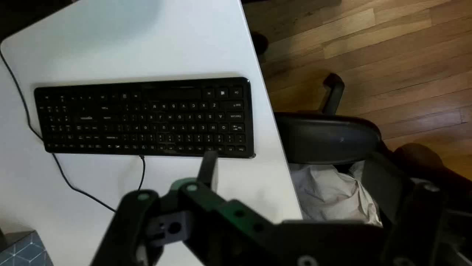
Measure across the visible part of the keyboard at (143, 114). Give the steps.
True span: about 13.6 cm
Edges: (142, 82), (145, 155)
Span in pixels = sqrt((145 - 142)^2 + (155 - 82)^2) = 73 px
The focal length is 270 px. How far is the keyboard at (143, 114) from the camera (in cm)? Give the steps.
Distance = focal length * true span / span in pixels = 270 * 13.6 / 73 = 50.3 cm
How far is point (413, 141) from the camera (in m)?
1.104
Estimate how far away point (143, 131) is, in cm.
50.3
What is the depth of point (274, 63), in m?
1.141
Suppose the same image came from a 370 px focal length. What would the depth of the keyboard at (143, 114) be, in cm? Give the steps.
Distance = focal length * true span / span in pixels = 370 * 13.6 / 73 = 68.9 cm
